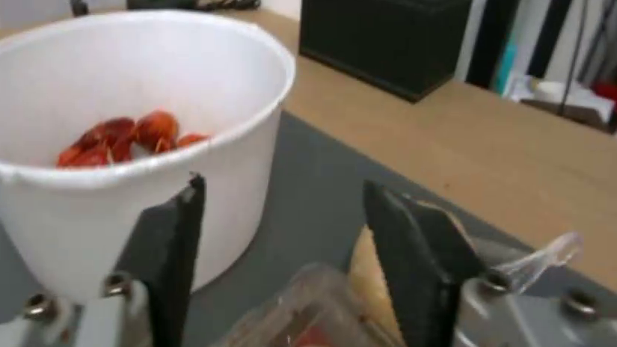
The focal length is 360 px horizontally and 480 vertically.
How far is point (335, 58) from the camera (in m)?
0.57
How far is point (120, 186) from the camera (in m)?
0.17
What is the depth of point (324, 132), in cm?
41.6
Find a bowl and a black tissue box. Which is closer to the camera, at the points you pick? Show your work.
Bowl: pixel (22, 96), depth ~ 28.4 cm
Black tissue box: pixel (392, 35), depth ~ 49.4 cm
Depths: 28.4 < 49.4
Closer: bowl
